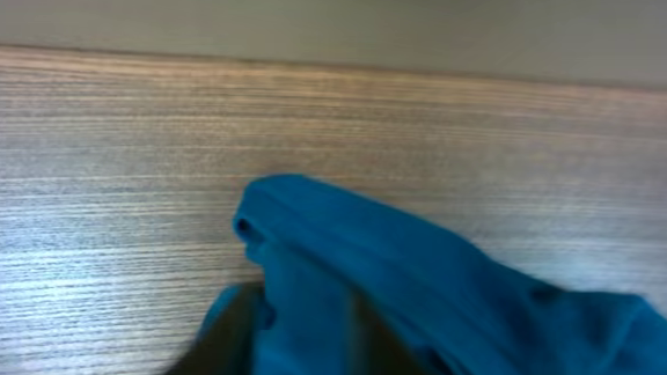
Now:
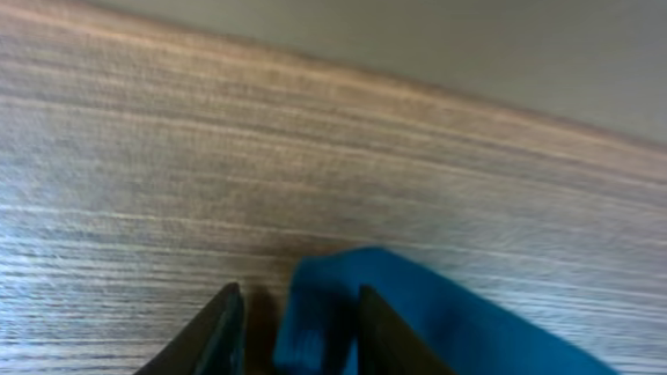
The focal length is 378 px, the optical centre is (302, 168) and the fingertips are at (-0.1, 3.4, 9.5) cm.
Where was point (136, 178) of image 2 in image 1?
[148, 154]
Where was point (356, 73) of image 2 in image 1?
[284, 66]
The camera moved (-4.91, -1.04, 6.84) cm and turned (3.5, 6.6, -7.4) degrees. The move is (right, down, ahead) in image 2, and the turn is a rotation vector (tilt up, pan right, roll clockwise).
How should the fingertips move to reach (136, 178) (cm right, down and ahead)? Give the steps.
Same point in image 1: (148, 154)
Lens distortion: small
Without the rotation = (148, 154) rotated by (-3.5, -6.6, 7.4) degrees = (97, 153)
Shift in x = 97 - 136 = -39 px
Pixels from centre = 97 - 302 = -205 px
Depth = (focal length · move right - pixels from centre · move ahead) / shift = (378 · (-4.91) - (-205) · 6.84) / (-39) = (-1855.98 - (-1402.2)) / (-39) = -453.78 / (-39) = 11.6 cm
Right of the camera = (x - centre x) · depth / focal length = (136 - 302) · 11.6 / 378 = -5.1 cm
Down from the camera = (y - centre y) · depth / focal length = (178 - 168) · 11.6 / 378 = 0.3 cm
From the fingertips = (right, down, depth) - fingertips = (-5.1, 0.3, 11.6) - (-0.1, 3.4, 9.5) = (-5.0, -3.1, 2.1) cm
Between the fingers? no
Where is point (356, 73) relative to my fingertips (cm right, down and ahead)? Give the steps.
Same point in image 1: (284, 66)
Lens distortion: small
Without the rotation = (284, 66) rotated by (-3.5, -6.6, 7.4) degrees = (252, 85)
Shift in x = 252 - 356 = -104 px
Pixels from centre = 252 - 302 = -50 px
Depth = (focal length · move right - pixels from centre · move ahead) / shift = (378 · (-4.91) - (-50) · 6.84) / (-104) = (-1855.98 - (-342)) / (-104) = -1513.98 / (-104) = 14.6 cm
Right of the camera = (x - centre x) · depth / focal length = (356 - 302) · 14.6 / 378 = 2.1 cm
Down from the camera = (y - centre y) · depth / focal length = (73 - 168) · 14.6 / 378 = -3.7 cm
From the fingertips = (right, down, depth) - fingertips = (2.1, -3.7, 14.6) - (-0.1, 3.4, 9.5) = (2.2, -7.1, 5.1) cm
Between the fingers? no
